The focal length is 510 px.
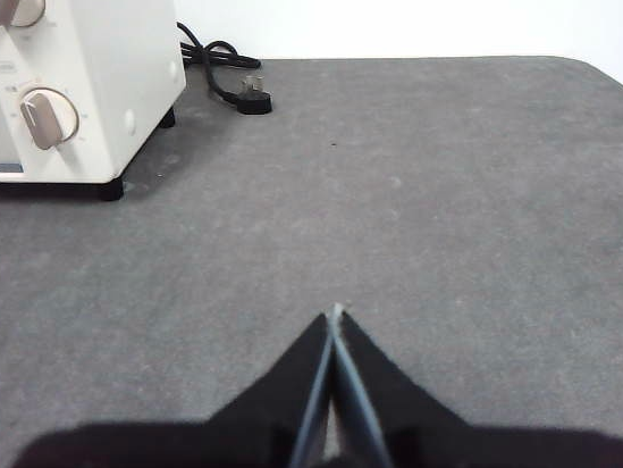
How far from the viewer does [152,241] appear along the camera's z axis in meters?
0.36

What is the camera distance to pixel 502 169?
0.45 meters

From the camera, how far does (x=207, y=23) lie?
69.8 cm

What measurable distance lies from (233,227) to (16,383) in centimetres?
16.3

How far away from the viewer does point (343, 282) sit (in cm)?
32.4

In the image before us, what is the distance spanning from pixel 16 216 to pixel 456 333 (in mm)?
323

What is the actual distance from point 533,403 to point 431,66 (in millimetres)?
545

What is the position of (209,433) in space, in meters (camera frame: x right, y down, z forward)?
(-0.011, 0.022, 0.057)

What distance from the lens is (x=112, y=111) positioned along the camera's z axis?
367mm

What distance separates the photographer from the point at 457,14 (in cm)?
69.1

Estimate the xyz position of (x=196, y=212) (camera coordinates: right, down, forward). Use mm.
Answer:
(-87, -16, 392)

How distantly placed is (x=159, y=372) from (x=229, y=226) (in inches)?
5.27

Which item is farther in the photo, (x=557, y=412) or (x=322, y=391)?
(x=557, y=412)

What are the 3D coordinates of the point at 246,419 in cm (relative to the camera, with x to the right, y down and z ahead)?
(-1.0, 2.8, 7.9)

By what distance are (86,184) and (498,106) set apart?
0.43 m

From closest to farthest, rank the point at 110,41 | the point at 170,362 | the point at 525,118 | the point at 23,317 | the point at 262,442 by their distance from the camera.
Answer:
the point at 262,442 < the point at 170,362 < the point at 23,317 < the point at 110,41 < the point at 525,118

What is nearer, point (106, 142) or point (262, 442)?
point (262, 442)

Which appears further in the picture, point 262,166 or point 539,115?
point 539,115

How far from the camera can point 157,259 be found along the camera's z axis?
346 mm

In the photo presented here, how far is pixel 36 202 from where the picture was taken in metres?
0.41

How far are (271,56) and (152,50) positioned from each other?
1.025 ft

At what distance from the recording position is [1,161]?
0.37 meters

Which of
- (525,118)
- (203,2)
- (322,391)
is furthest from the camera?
(203,2)
